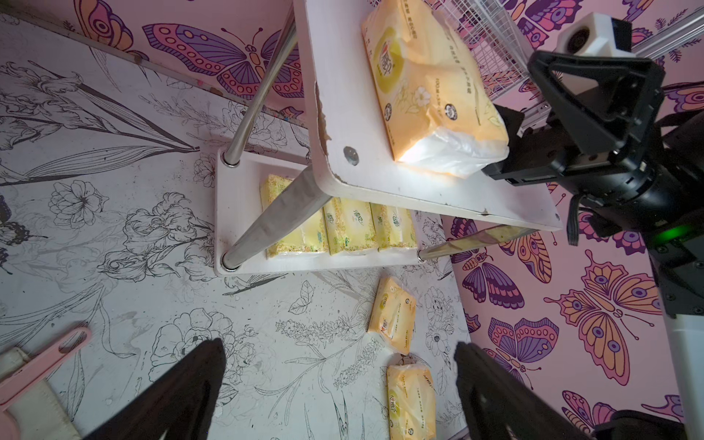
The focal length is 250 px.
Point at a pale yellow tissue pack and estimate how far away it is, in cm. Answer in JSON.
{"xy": [446, 130], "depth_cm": 15.7}
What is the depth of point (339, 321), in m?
0.500
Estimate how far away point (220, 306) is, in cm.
38.6
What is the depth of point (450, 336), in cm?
68.8
